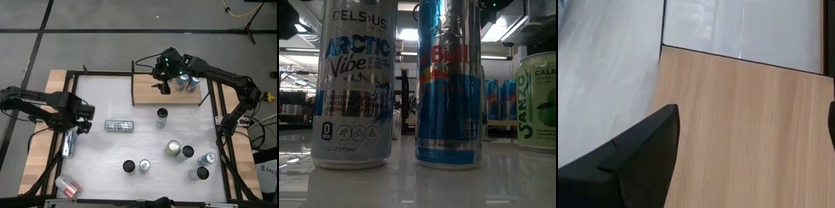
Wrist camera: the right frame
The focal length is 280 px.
(1) Quick one: depth of the bare board at (745, 135)? Round it.
Solution: 28 cm.
